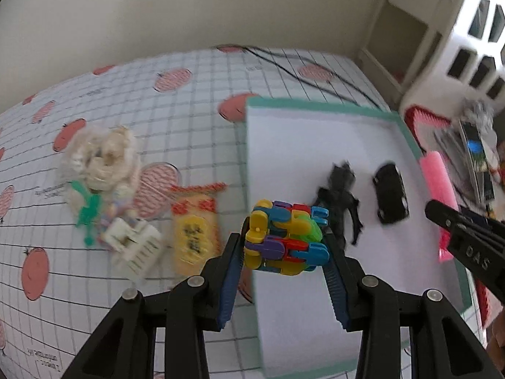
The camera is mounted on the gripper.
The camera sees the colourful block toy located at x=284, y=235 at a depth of ten centimetres.
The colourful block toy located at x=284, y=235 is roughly four centimetres across.
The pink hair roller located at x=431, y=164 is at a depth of eighteen centimetres.
